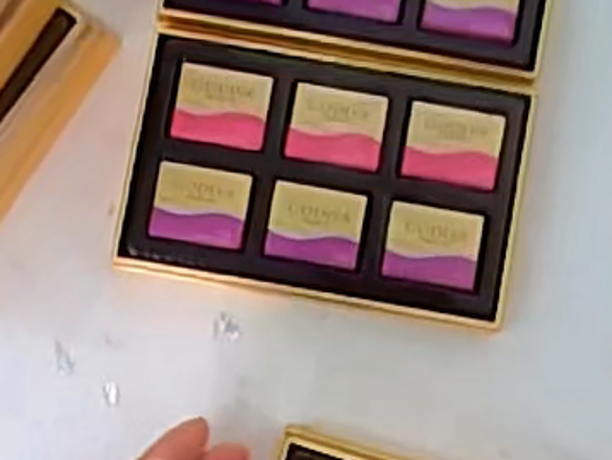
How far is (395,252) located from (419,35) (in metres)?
0.093

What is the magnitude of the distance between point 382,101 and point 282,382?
0.425ft

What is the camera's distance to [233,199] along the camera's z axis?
463 millimetres

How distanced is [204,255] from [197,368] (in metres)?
0.056

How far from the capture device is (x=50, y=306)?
0.491 m

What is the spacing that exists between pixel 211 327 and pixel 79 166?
0.304 feet

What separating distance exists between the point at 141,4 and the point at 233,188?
0.335 feet

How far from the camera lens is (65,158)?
1.621ft

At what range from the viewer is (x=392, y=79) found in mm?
464

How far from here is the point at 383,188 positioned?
1.510 ft

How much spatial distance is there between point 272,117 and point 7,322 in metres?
0.150

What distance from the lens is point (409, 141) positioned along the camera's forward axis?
462 mm

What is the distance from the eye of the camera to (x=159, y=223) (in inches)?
18.18

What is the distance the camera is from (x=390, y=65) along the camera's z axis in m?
0.465

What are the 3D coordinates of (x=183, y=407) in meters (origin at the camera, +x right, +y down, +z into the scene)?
(-0.054, 0.078, 0.486)

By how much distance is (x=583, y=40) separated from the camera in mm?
507

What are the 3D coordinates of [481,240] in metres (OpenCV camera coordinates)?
(0.073, 0.004, 0.456)

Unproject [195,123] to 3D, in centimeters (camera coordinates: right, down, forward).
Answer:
(-4.7, -4.5, 46.6)
